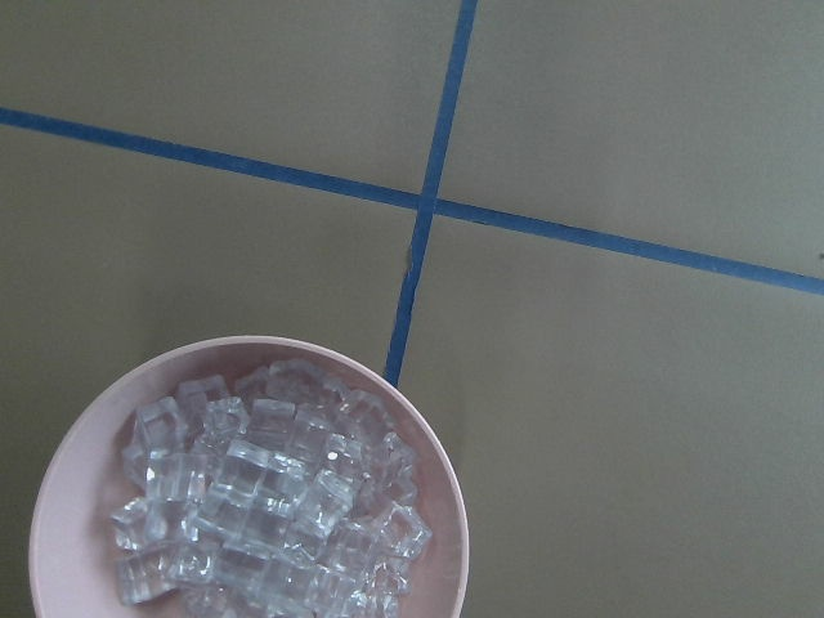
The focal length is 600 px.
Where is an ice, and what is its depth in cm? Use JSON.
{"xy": [130, 518], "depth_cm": 31.7}
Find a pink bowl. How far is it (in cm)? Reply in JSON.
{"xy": [72, 550], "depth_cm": 29.4}
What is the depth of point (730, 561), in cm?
38.5
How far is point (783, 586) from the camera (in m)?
0.39
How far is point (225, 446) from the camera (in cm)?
31.5
